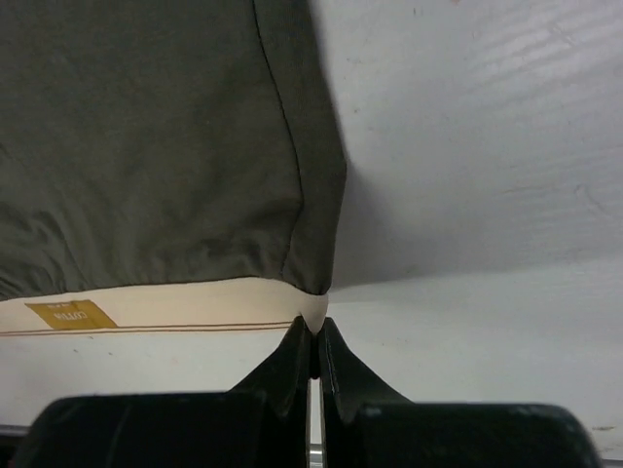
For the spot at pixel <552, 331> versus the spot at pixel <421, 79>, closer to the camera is the spot at pixel <421, 79>.
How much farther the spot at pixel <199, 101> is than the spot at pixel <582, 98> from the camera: 23 mm.
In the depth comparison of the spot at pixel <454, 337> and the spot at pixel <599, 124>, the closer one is the spot at pixel <599, 124>.
